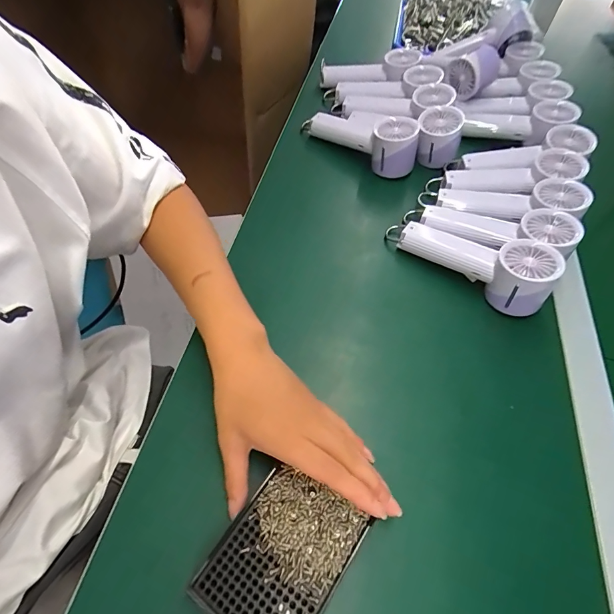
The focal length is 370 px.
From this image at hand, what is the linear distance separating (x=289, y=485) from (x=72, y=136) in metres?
0.322

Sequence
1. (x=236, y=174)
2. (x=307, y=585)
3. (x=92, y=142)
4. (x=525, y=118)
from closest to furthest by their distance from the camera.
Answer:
(x=307, y=585)
(x=92, y=142)
(x=525, y=118)
(x=236, y=174)

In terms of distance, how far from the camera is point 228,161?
4.448ft

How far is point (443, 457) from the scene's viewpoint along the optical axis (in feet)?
1.446

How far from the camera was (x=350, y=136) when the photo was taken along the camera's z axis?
21.98 inches

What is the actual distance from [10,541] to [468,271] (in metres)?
0.529

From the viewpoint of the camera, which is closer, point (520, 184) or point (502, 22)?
point (520, 184)

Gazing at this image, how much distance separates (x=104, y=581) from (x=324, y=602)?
16.8 cm

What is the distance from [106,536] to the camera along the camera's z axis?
30.1 cm

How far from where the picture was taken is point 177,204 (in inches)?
14.86

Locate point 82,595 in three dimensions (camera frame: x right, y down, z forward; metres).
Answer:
(-0.168, 0.216, 0.279)

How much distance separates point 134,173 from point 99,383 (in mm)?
240

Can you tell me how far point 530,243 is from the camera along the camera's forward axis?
0.406 meters

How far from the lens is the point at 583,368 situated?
1.379 ft

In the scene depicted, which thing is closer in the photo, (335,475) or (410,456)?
(335,475)

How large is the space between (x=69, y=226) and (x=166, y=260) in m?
0.104

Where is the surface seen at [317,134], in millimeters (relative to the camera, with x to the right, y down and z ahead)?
(16, -273, 591)

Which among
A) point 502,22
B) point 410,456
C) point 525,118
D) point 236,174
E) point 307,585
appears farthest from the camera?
point 236,174

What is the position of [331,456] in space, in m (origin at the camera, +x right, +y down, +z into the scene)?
(0.019, 0.116, 0.290)

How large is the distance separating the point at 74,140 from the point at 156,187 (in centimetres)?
9.5

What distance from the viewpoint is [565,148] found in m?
0.497

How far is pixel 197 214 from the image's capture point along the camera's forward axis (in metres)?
0.390

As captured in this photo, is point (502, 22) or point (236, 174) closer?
point (502, 22)
